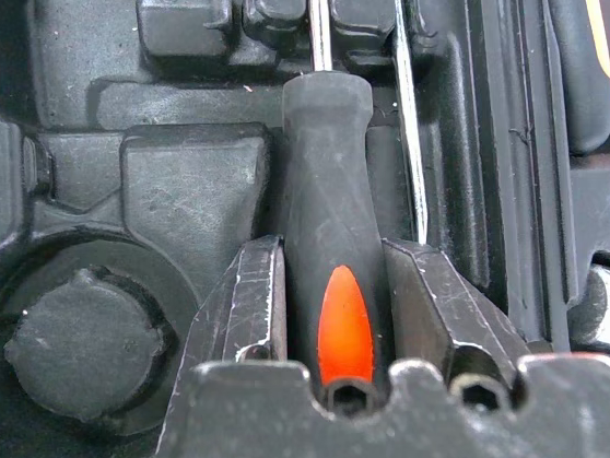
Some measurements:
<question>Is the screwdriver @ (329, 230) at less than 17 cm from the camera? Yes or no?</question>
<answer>Yes</answer>
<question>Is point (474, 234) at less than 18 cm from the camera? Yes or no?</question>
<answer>Yes</answer>
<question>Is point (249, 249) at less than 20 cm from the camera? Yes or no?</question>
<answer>Yes</answer>
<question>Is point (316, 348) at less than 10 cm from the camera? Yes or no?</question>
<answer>Yes</answer>
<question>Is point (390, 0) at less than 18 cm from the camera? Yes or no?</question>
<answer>Yes</answer>
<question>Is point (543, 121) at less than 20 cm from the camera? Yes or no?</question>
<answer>Yes</answer>
